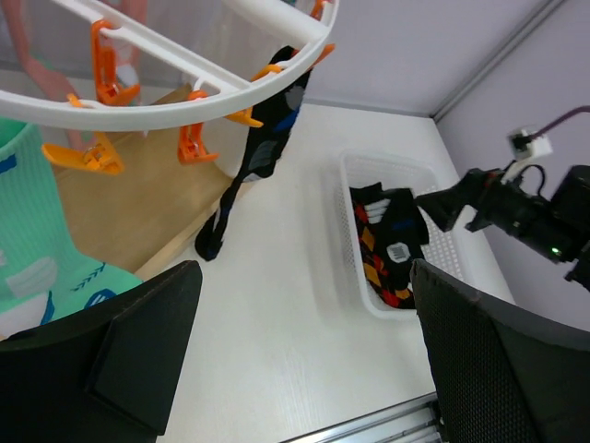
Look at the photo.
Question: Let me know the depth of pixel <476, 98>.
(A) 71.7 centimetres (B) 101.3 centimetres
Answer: (B)

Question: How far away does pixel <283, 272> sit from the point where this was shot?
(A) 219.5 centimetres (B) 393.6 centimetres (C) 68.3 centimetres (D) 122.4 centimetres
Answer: (C)

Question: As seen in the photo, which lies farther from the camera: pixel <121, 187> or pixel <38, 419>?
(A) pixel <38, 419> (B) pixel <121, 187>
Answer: (B)

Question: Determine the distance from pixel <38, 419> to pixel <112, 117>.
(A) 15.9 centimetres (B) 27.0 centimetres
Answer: (A)

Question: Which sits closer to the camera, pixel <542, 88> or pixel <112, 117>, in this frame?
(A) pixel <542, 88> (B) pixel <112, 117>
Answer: (B)

